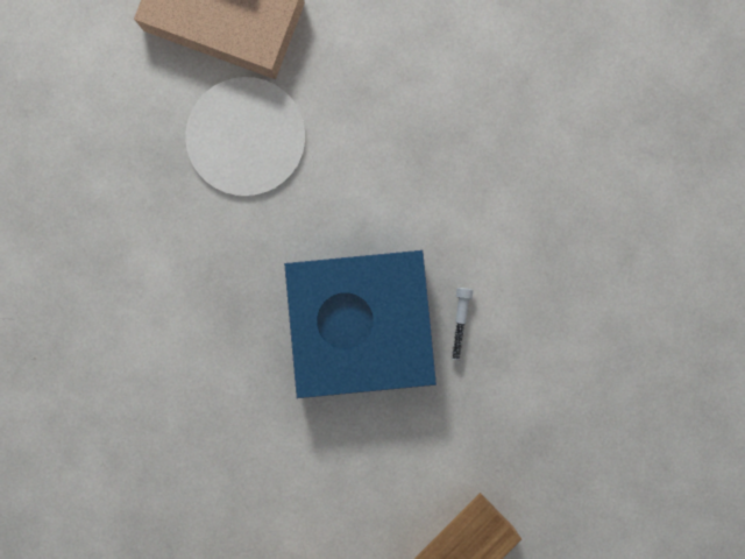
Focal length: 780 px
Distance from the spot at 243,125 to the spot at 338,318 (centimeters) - 16.5 centimetres
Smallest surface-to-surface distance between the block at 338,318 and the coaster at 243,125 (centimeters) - 5.9 centimetres
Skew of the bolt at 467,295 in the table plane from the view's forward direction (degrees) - 6 degrees
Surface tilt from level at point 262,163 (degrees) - 0 degrees
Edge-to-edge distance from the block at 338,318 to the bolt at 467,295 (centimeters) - 1.4 centimetres
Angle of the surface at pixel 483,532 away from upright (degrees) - 90 degrees
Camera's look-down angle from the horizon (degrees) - 88 degrees
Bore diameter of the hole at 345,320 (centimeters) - 4.1 centimetres
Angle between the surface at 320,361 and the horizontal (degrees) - 0 degrees
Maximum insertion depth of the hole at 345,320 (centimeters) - 0.8 centimetres
